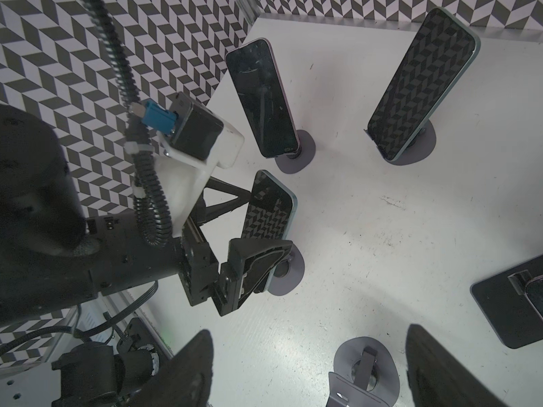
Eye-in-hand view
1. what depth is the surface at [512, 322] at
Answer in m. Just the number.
0.229
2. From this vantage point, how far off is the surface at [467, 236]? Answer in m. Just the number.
0.275
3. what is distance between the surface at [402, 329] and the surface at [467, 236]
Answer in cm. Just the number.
14.3
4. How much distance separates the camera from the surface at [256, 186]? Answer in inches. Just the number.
11.5
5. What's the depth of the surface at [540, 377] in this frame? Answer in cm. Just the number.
21.0
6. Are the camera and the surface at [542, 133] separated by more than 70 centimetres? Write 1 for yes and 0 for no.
0
